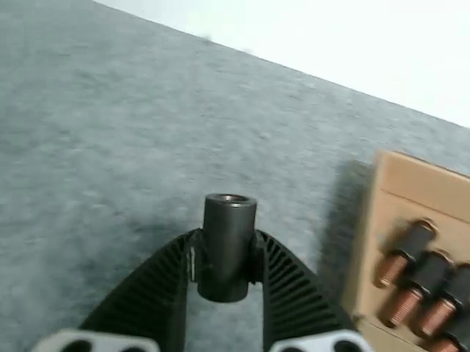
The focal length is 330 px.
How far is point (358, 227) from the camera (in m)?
0.259
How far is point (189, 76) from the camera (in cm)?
39.7
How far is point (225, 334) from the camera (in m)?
0.191
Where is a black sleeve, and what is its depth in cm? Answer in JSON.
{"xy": [227, 245], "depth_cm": 11.8}
